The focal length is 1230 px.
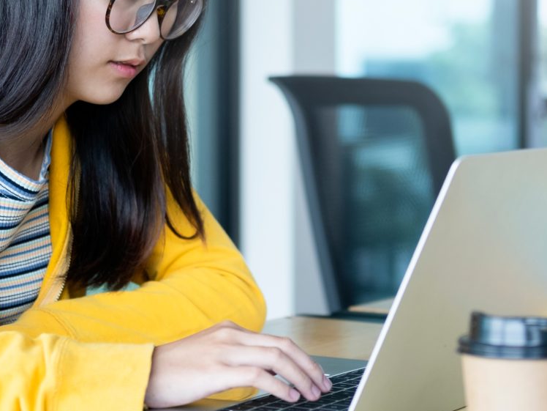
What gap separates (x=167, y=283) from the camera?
4.14 ft

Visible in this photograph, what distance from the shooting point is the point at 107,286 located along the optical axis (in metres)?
1.40

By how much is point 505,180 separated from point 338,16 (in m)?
3.10

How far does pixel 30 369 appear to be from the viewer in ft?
2.79

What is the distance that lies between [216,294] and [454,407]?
1.31ft

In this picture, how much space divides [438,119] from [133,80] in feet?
2.29

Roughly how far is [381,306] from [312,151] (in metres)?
0.33

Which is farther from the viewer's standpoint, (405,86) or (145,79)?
(405,86)

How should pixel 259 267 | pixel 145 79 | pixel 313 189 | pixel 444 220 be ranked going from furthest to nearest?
pixel 259 267 > pixel 313 189 > pixel 145 79 > pixel 444 220

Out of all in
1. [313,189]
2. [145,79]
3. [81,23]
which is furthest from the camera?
[313,189]

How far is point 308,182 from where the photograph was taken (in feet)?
5.78

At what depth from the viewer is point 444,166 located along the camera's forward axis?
1954 millimetres

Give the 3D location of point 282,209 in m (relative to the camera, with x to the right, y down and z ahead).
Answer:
(0.03, 0.01, 3.49)

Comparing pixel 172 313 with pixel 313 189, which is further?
pixel 313 189

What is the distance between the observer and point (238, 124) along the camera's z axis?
3.58 m

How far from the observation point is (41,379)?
0.85 meters

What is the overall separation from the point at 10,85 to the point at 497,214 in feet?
1.85

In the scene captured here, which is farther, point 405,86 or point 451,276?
point 405,86

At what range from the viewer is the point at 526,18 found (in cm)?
488

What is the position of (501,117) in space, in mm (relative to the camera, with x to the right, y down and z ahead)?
(896, -345, 4838)

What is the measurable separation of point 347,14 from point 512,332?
3316mm

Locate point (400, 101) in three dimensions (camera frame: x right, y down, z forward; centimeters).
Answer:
(20, -17, 195)

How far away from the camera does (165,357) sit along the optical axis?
35.1 inches
